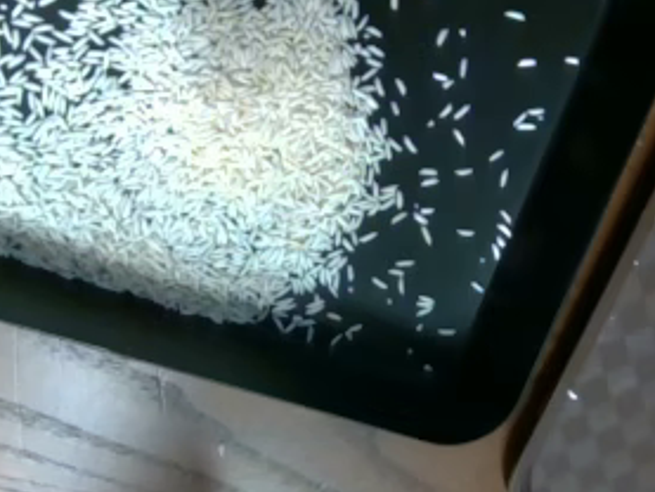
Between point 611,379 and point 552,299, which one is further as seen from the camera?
point 611,379

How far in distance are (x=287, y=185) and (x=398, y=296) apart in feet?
0.197

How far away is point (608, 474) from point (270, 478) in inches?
5.76

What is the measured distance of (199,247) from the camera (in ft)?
0.907

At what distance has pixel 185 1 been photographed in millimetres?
259

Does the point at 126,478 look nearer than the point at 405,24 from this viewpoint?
No

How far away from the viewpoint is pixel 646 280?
0.999 feet

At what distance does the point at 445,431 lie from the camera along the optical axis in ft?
0.914

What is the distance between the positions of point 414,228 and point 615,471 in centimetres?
14.4

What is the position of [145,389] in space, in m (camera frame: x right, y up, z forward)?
(-0.069, -0.054, 0.289)

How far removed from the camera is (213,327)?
283 mm

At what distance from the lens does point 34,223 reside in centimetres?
26.7

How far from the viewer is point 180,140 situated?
0.268m

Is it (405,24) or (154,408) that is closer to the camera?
(405,24)

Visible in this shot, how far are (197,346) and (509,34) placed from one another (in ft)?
0.515

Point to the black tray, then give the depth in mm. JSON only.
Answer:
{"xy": [497, 384], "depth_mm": 285}

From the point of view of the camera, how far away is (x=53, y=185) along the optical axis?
0.265 meters

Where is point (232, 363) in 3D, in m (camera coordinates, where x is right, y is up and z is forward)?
(-0.034, -0.042, 0.276)
